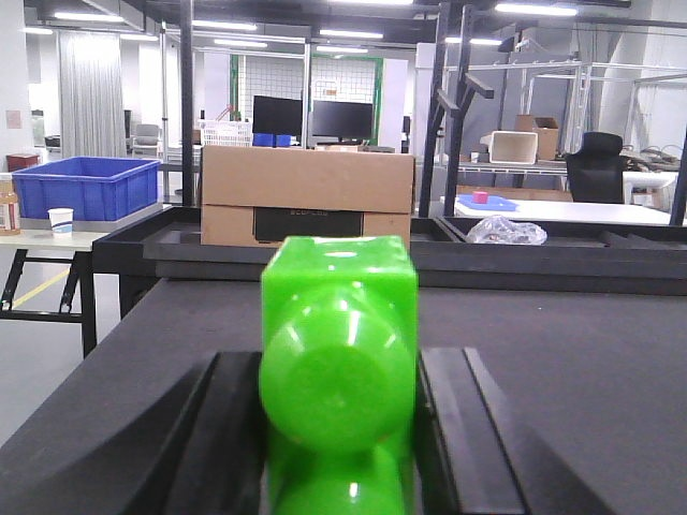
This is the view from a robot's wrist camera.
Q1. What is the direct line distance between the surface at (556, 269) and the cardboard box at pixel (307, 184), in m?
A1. About 0.565 m, straight-line.

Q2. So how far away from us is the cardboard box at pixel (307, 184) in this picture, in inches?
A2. Its depth is about 43.8 in.

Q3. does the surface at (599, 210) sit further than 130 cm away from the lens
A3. Yes

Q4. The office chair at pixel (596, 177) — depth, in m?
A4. Close to 3.039 m.

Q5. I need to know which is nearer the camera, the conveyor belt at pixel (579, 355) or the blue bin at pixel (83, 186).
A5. The conveyor belt is closest.

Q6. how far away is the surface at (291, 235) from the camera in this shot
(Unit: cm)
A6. Close to 112.5 cm.

